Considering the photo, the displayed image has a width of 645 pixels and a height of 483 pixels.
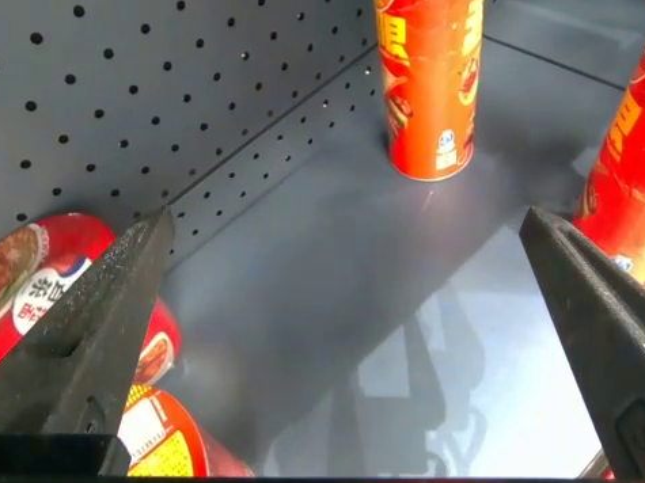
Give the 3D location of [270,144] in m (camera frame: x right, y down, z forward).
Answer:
(-0.041, -0.076, 0.350)

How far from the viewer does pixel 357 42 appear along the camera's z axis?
0.356 meters

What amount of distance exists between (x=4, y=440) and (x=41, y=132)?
22.4cm

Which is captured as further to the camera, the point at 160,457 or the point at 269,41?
the point at 269,41

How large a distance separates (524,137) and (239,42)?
233mm

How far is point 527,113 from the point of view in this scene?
14.90 inches

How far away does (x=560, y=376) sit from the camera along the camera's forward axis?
0.855 ft

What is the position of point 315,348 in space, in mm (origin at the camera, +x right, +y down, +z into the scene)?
(-5, 71, 296)

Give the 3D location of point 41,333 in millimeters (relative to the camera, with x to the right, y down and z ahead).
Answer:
(-51, 17, 78)

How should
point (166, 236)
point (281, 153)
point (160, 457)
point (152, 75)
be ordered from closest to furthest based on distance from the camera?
1. point (166, 236)
2. point (160, 457)
3. point (152, 75)
4. point (281, 153)

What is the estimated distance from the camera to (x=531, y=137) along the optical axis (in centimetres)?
36.2

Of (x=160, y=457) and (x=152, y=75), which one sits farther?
(x=152, y=75)

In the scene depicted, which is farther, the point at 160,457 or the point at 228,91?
the point at 228,91

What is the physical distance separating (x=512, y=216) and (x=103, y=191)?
279 mm

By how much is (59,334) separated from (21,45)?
19.7 cm

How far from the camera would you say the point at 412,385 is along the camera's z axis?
0.272m

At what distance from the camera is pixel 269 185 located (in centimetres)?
37.2

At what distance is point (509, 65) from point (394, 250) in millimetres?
226

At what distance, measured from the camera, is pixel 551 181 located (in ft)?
1.099

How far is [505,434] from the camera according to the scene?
249 millimetres

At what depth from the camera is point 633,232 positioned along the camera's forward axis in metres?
0.227

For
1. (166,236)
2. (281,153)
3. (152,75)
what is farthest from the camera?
(281,153)

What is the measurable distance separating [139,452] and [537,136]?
1.154 feet
